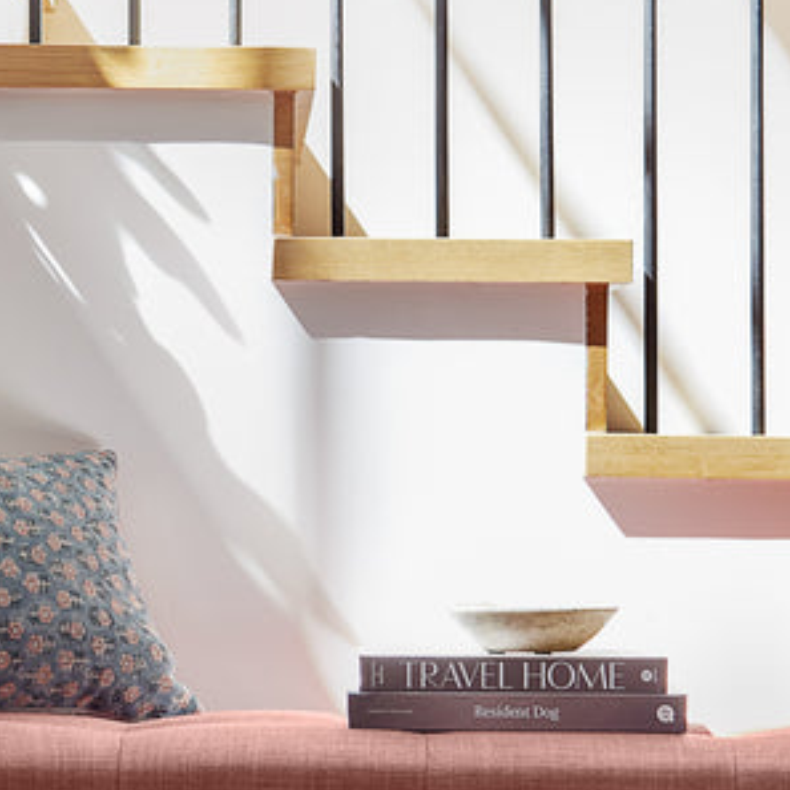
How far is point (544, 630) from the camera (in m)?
2.982
